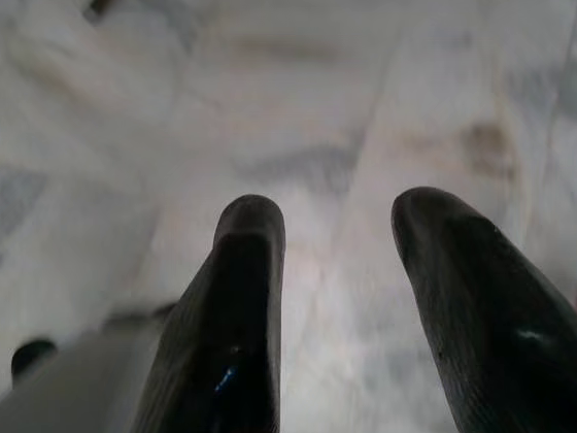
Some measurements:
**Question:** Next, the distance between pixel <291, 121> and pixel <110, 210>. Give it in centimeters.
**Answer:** They're about 30.9 centimeters apart.

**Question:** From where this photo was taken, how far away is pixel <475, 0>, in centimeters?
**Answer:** 77.5 centimeters or so.

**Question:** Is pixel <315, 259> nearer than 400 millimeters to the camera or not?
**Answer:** No.

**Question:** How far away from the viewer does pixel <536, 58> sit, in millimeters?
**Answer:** Around 758 millimeters.

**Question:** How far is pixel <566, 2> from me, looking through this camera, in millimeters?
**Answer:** 796 millimeters or so.

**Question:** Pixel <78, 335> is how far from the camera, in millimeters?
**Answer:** 601 millimeters or so.

